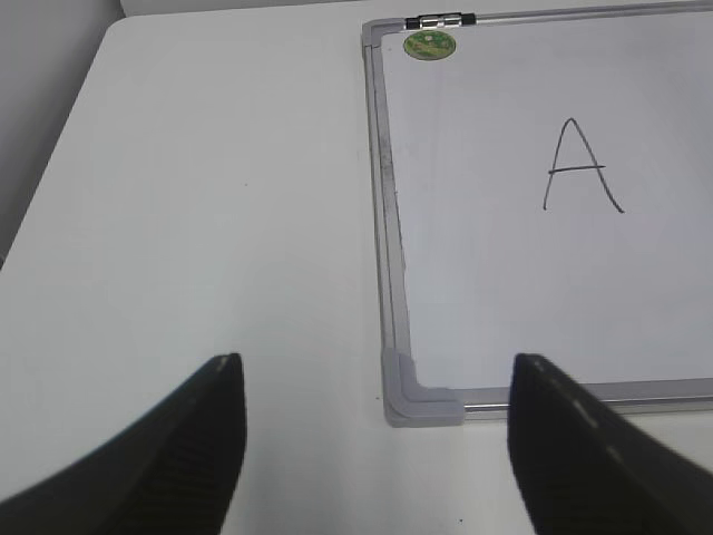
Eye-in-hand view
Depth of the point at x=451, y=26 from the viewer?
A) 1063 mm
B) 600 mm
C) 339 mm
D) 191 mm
B
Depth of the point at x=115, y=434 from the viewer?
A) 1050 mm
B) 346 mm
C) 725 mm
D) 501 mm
B
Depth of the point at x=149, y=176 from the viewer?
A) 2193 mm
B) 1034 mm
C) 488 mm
C
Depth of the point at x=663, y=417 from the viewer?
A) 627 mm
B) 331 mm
B
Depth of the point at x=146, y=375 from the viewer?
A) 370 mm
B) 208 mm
A
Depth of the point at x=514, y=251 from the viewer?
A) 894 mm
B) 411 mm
B
